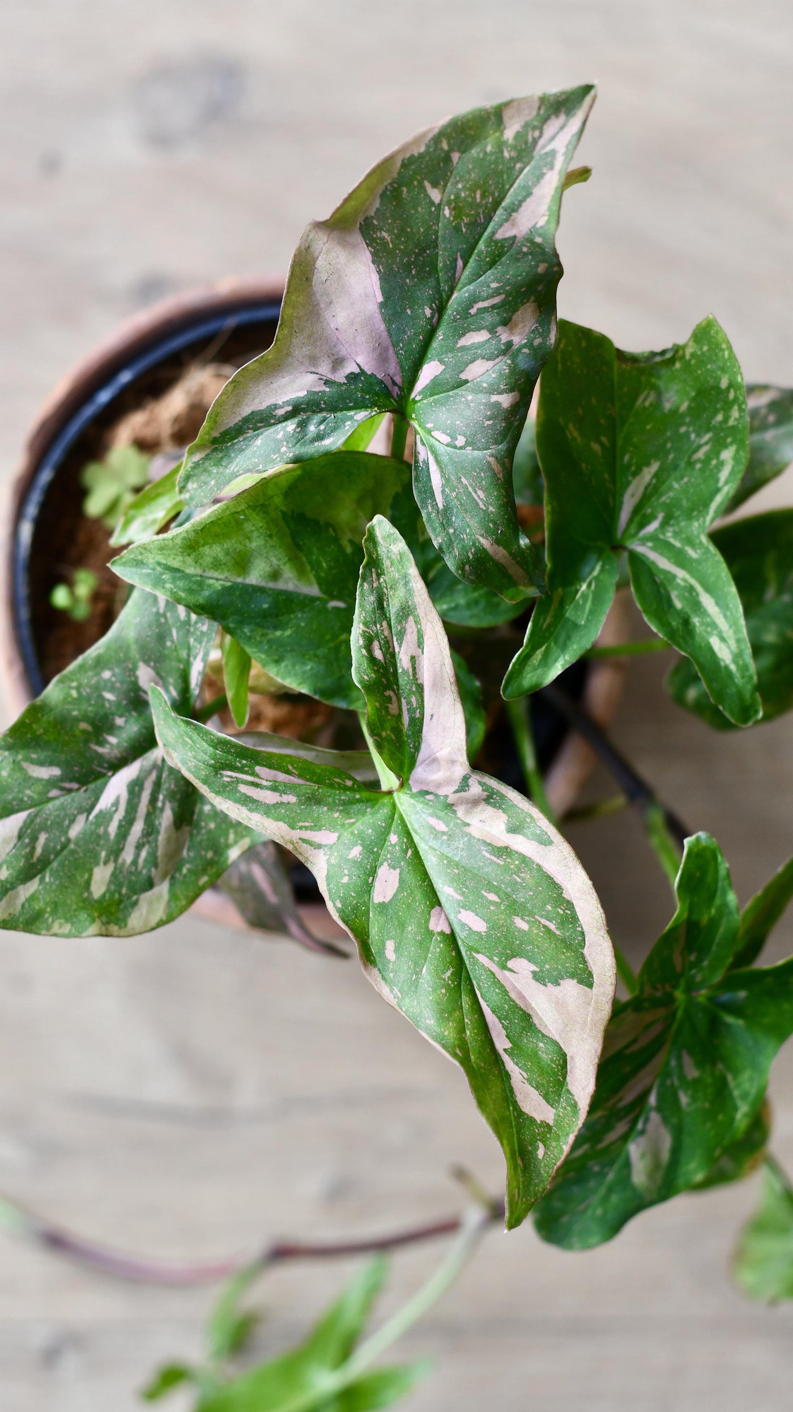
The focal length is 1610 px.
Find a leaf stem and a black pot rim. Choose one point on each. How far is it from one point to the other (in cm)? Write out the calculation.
Leaf stem: at (628, 781), depth ≈ 34.1 cm
Black pot rim: at (79, 422), depth ≈ 35.4 cm
Difference in the image plane ≈ 14.2 cm
Depth difference = 35.4 - 34.1 = 1.3 cm
Straight-line distance = √(difference in the image plane² + depth difference²) = √(14.2² + 1.3²) = 14.3 cm
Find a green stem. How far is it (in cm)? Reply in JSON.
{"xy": [528, 753], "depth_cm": 32.1}
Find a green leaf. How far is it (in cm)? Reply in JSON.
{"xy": [440, 879], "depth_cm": 24.9}
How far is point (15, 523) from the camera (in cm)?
34.7
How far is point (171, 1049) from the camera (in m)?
0.42
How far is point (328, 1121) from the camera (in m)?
0.42
